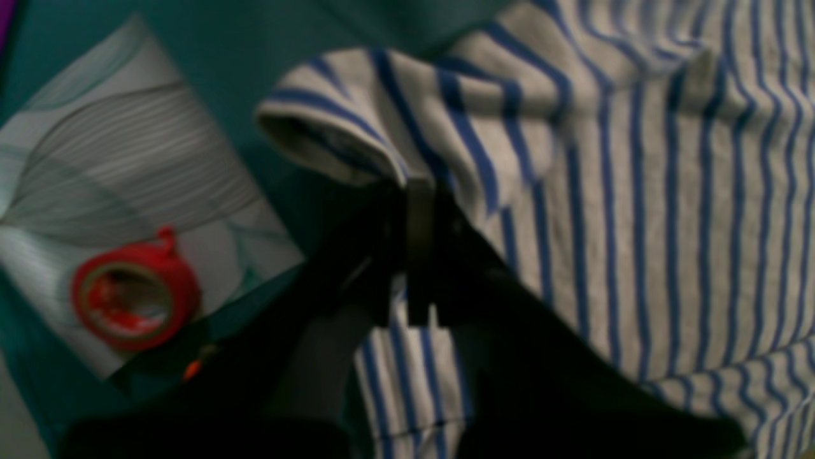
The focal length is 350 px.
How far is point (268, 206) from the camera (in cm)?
15.9
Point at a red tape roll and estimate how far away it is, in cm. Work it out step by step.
Position in the image: (137, 292)
Edge pixels: (116, 250), (157, 345)
Apparent size = √((157 − 116)² + (345 − 250)²) = 103 px
Physical size ≈ 4.7 cm
Depth = focal length × physical size / apparent size = 350 × 4.7 / 103 = 16.0 cm
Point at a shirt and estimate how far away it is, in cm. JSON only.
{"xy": [632, 187], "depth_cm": 15.7}
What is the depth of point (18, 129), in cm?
14.6
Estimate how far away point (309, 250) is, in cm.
16.4
